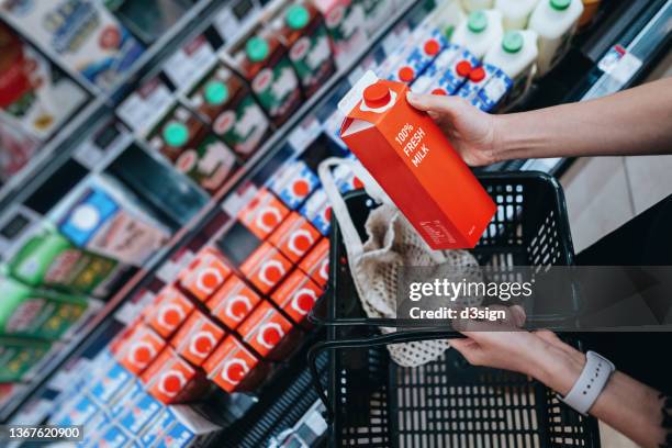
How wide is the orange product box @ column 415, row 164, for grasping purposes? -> 8.5 cm
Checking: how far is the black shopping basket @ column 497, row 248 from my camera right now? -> 96.7 cm
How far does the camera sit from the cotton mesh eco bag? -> 90.6 cm
